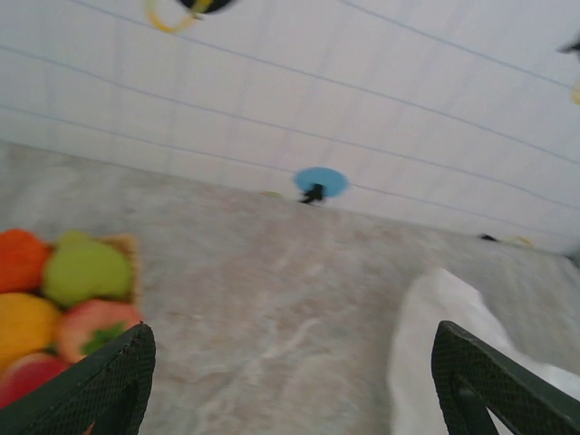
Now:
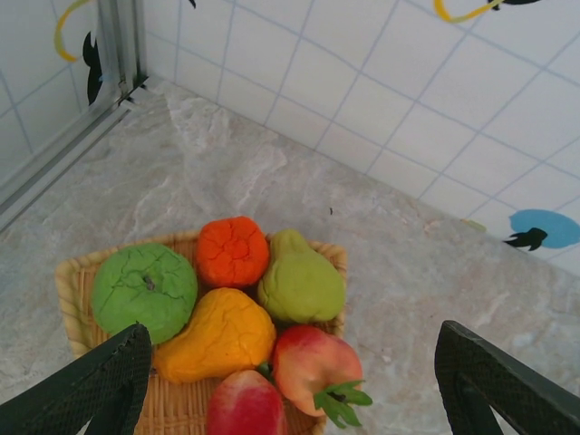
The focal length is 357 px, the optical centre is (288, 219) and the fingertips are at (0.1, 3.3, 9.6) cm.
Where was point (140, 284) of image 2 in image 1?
out of view
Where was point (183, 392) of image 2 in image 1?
out of view
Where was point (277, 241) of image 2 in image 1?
[60, 243]
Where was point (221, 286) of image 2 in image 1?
out of view
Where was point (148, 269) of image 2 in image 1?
out of view
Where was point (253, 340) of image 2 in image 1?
[28, 327]
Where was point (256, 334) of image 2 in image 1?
[31, 322]
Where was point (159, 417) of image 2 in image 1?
out of view
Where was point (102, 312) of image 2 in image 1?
out of view
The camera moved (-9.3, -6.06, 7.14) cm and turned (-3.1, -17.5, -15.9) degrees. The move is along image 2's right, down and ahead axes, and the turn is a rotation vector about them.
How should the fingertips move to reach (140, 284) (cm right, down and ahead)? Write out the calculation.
Match in image 1: out of view, so can't triangulate
Depth by eye ≈ 22.9 cm
Right of the camera = (x - centre x) × depth / focal length = (140 - 288) × 22.9 / 357 = -9.5 cm
Down from the camera = (y - centre y) × depth / focal length = (284 - 219) × 22.9 / 357 = 4.2 cm
From the fingertips = (right, down, depth) - fingertips = (-9.5, 4.2, 22.9) - (0.1, 3.3, 9.6) = (-9.6, 0.9, 13.3) cm
Between the fingers? no
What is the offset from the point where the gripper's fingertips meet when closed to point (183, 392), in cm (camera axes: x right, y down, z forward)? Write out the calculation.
Match in image 1: out of view, so can't triangulate
Depth by eye ≈ 25.6 cm
Right of the camera ≈ -7.7 cm
Down from the camera ≈ 12.6 cm
From the fingertips = (right, down, depth) - fingertips = (-7.7, 12.6, 25.6) - (0.1, 3.3, 9.6) = (-7.8, 9.3, 16.0) cm
Between the fingers? no
